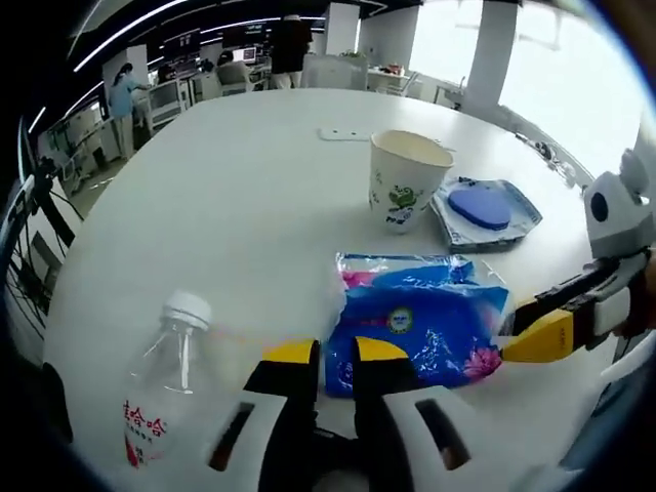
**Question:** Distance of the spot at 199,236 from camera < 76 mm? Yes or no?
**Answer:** No.

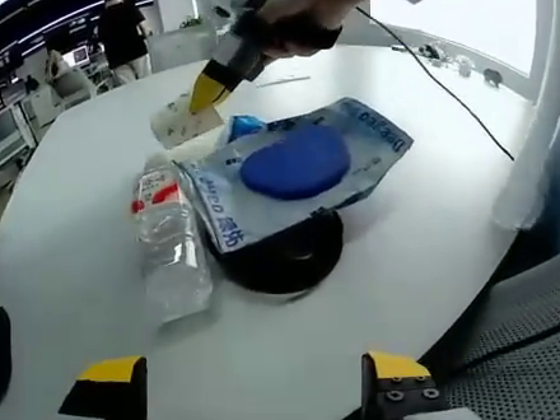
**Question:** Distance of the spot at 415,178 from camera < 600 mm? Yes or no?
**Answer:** Yes.

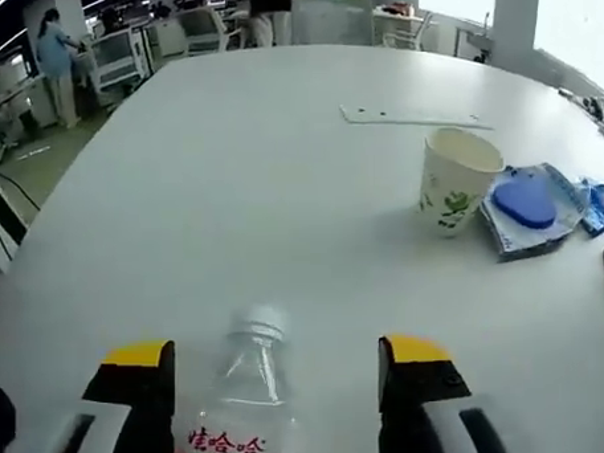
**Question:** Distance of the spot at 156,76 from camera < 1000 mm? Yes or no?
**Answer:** Yes.

